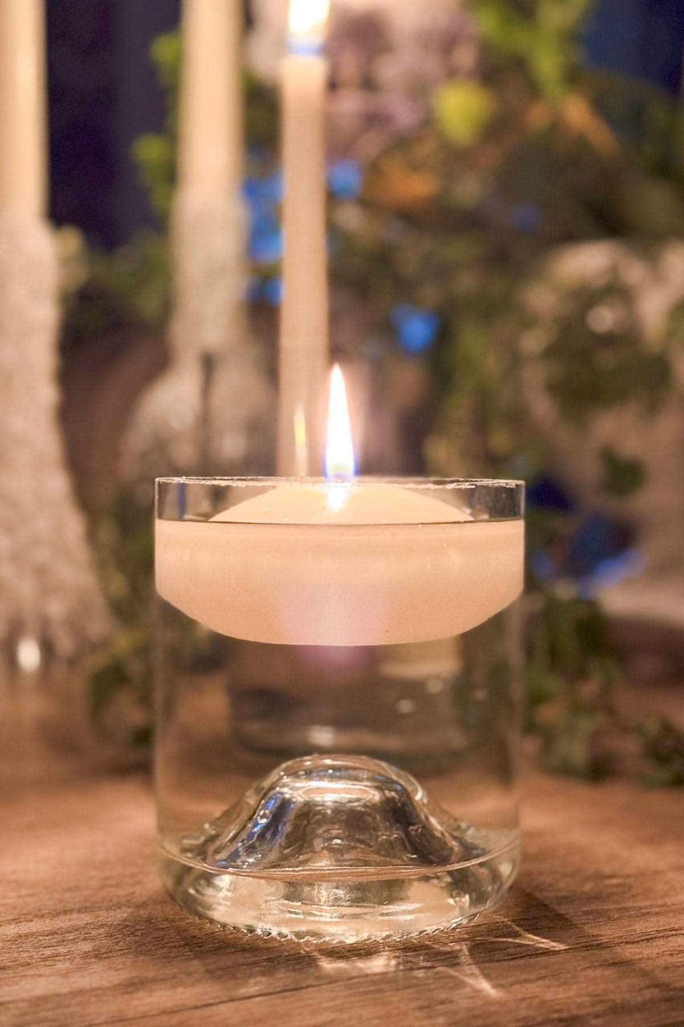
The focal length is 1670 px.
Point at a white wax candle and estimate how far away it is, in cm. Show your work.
Location: (341, 566)
Edge pixels: (156, 566), (522, 566)
Apparent size = 522 - 156 = 366 px
Physical size ~ 7.2 cm
Distance = focal length * physical size / apparent size = 1670 * 7.2 / 366 = 32.9 cm
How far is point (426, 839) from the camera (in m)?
0.349
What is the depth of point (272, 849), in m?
0.343
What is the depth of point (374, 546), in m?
0.322
